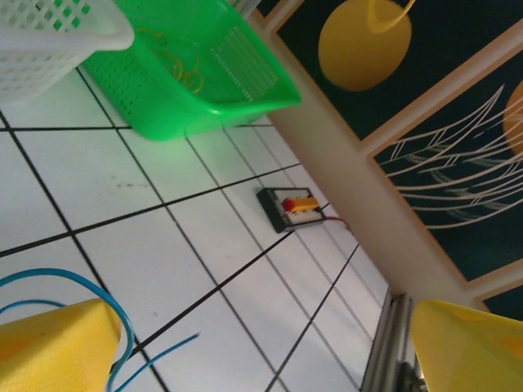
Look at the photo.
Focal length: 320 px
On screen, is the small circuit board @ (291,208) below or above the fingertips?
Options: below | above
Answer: above
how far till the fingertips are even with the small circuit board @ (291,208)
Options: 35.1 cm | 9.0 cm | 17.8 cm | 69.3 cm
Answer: 35.1 cm
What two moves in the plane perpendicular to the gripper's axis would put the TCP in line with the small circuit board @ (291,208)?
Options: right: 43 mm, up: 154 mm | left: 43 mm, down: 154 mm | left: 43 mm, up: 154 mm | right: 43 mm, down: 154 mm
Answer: right: 43 mm, down: 154 mm
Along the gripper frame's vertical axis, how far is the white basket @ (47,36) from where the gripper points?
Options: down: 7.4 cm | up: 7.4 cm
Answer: up: 7.4 cm
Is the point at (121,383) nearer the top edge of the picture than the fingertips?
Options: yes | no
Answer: no
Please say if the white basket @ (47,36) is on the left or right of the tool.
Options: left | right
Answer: left
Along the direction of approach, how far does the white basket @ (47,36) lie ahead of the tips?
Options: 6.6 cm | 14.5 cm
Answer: 14.5 cm
